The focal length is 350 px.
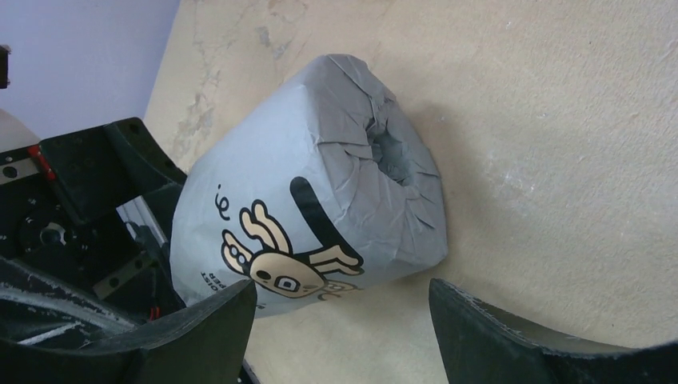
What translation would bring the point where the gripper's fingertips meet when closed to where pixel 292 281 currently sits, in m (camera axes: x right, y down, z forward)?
(-0.021, 0.001, 0.004)

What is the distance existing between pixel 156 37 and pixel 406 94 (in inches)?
20.27

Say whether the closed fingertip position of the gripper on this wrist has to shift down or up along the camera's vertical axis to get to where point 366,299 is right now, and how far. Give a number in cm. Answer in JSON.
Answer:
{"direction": "down", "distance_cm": 2.9}

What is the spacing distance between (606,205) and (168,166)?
0.790ft

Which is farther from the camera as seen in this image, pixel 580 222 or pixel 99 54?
pixel 99 54

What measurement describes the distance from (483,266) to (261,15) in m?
0.329

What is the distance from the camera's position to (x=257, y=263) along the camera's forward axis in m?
0.151

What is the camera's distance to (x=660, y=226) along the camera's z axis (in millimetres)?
131

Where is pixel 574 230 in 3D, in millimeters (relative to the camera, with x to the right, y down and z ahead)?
(100, 15, 149)

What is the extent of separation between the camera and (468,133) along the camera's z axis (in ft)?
0.617

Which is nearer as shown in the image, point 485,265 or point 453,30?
point 485,265

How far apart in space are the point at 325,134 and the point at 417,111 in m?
0.101

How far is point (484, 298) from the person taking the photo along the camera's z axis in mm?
171

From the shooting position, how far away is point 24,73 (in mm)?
478

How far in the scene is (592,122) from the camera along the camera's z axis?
15.0cm

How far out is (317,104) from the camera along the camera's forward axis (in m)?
0.135

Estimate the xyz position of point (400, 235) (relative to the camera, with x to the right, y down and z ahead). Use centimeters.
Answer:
(2.3, 1.6, 14.0)

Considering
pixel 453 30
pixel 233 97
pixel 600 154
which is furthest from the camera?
pixel 233 97

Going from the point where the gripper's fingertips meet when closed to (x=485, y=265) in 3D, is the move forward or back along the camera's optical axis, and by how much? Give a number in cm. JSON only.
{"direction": "forward", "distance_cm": 2.6}

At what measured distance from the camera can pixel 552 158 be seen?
15.9 cm

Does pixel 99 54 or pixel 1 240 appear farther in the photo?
pixel 99 54

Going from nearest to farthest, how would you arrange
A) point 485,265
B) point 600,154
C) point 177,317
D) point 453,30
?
point 177,317
point 600,154
point 485,265
point 453,30

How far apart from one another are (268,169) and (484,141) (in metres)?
0.114

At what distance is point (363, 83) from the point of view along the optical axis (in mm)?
161

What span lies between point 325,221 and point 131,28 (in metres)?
0.580

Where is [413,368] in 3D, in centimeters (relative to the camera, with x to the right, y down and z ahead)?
(3.8, 9.5, 19.0)

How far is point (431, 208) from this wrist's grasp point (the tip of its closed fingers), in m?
0.060
